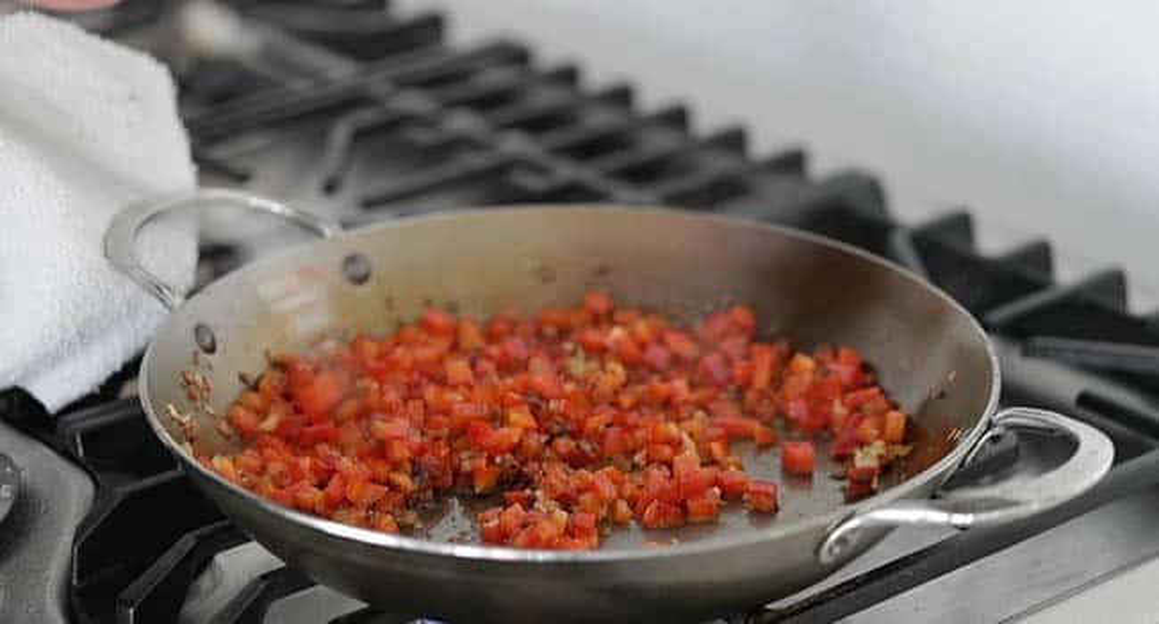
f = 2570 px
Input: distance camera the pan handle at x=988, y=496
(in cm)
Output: 77.7 cm
